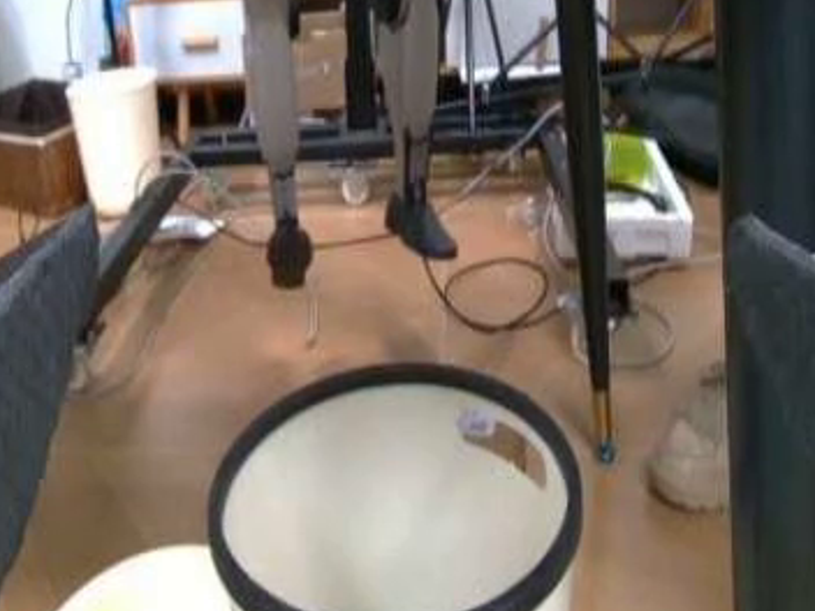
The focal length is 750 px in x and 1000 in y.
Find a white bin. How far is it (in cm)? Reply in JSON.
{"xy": [397, 545], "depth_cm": 58.9}
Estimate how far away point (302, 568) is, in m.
0.56
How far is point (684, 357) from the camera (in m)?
1.37
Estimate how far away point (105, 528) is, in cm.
115.5
